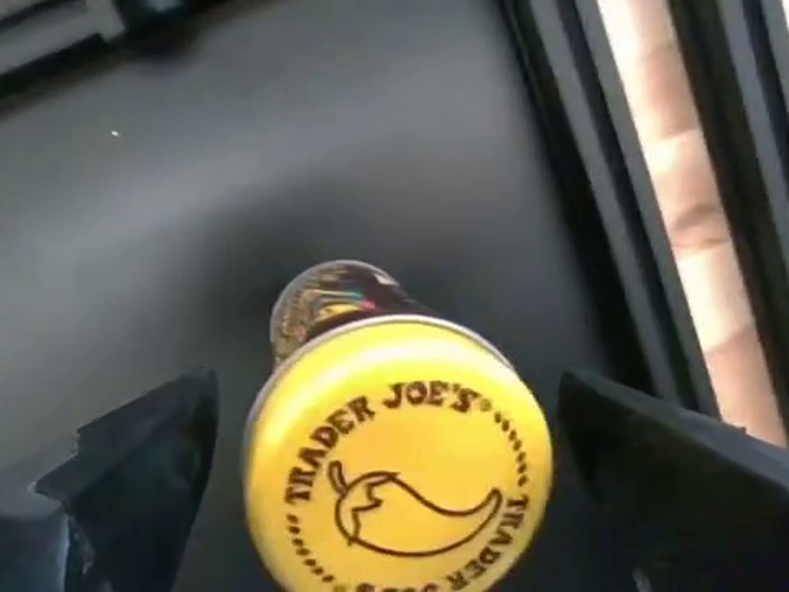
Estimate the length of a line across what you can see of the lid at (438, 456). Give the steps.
Real span ≈ 4.7 cm
Endpoints: (247, 456), (551, 456)
Span in the image = 551 − 247 = 304 px
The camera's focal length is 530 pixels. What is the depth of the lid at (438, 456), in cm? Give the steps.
Distance from the camera = focal length × real span ÷ span in the image = 530 × 4.7 ÷ 304 = 8.2 cm
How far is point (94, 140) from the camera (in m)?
0.173
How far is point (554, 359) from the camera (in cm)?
19.8
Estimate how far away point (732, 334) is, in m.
0.196
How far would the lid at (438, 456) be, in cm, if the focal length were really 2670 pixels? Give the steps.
Distance from the camera = focal length × real span ÷ span in the image = 2670 × 4.7 ÷ 304 = 41.3 cm
